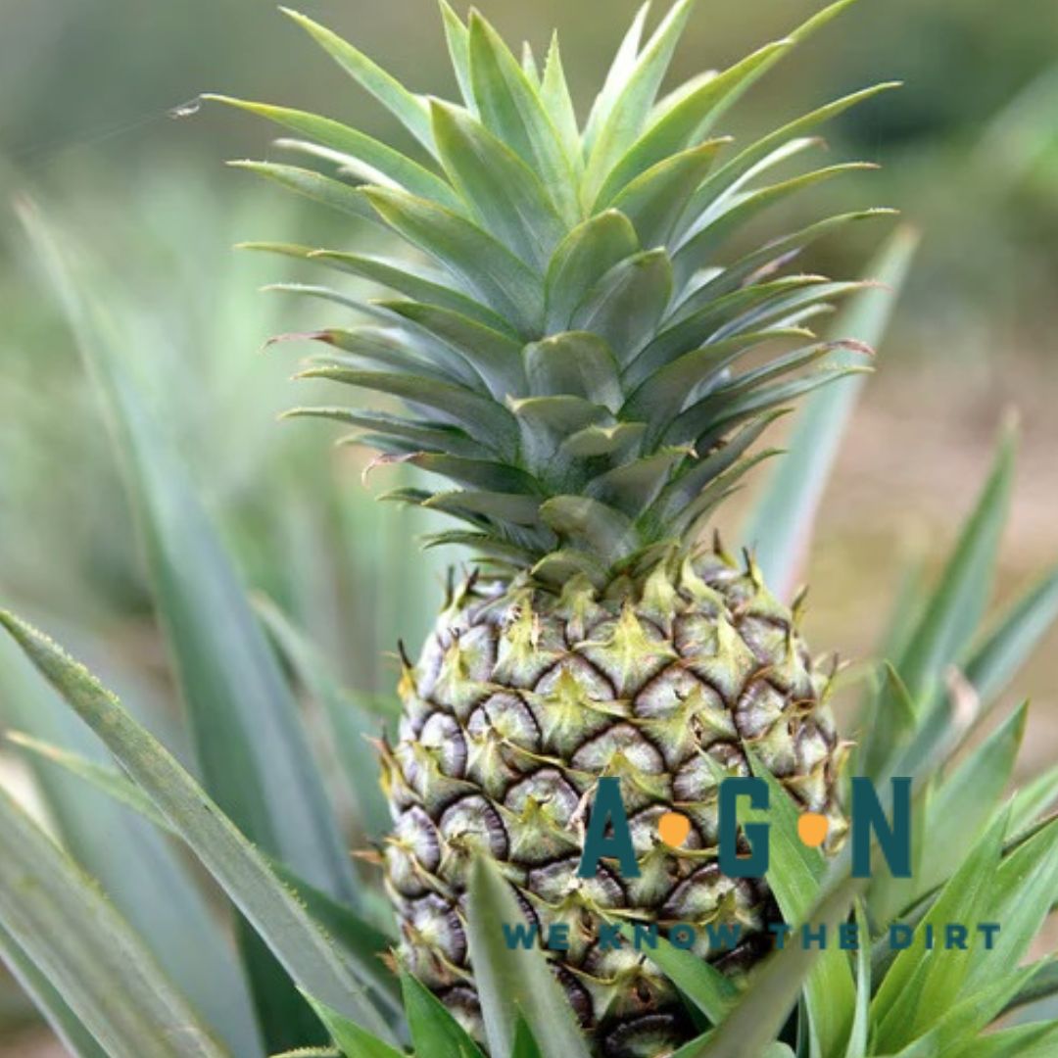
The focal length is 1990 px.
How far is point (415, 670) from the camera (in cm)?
55.9
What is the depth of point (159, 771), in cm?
45.6
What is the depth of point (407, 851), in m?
0.541
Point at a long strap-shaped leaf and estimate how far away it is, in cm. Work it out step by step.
Pixel: (212, 627)
Opposite edges: (31, 215), (333, 891)
Apparent size = sqrt((333 - 31)^2 + (891 - 215)^2) = 740 px
Physical size ≈ 23.1 cm
Distance = focal length * physical size / apparent size = 1990 * 23.1 / 740 = 62.1 cm
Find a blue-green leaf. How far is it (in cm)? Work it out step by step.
Pixel: (821, 434)
Opposite edges: (764, 573), (903, 230)
Apparent size = sqrt((903 - 764)^2 + (573 - 230)^2) = 370 px
Physical size ≈ 12.5 cm
Distance = focal length * physical size / apparent size = 1990 * 12.5 / 370 = 67.2 cm
